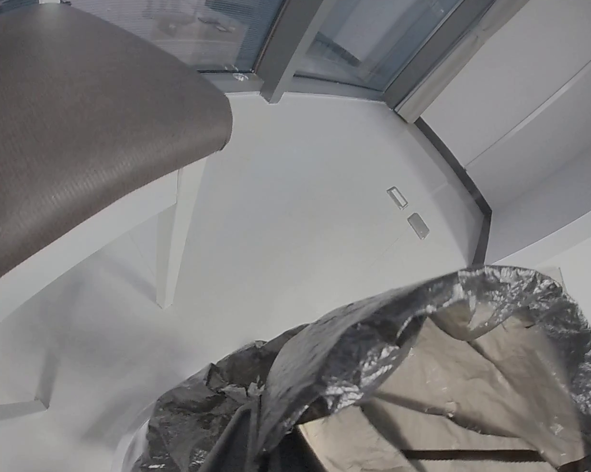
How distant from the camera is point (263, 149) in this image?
0.877 m

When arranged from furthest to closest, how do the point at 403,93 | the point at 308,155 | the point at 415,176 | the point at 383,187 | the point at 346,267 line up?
1. the point at 403,93
2. the point at 415,176
3. the point at 383,187
4. the point at 308,155
5. the point at 346,267

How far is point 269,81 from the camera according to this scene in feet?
3.362

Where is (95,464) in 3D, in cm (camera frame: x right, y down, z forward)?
(-34.2, 39.4, 22.8)

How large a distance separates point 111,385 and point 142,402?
68 millimetres

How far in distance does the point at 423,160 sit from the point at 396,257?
3.894 feet

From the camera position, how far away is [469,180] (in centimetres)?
212.8

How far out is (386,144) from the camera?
152.4 centimetres

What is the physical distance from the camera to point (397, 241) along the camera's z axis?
1.015 m

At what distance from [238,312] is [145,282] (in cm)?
21.6

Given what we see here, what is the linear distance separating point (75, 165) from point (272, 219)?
647 mm

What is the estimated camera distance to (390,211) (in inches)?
43.53

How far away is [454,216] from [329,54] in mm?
1265

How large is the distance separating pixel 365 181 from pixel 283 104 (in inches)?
20.71

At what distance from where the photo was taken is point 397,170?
139.1 cm

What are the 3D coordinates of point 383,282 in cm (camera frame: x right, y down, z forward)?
(30.9, 15.5, 84.3)

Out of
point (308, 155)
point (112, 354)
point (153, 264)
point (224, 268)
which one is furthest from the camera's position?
point (308, 155)

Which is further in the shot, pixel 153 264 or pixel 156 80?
pixel 153 264

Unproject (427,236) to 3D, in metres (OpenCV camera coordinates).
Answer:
(0.661, -0.015, 1.199)

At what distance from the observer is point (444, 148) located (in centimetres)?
216.9

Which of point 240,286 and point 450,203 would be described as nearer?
point 240,286

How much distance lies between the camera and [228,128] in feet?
0.483

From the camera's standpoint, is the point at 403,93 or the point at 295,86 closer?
the point at 295,86
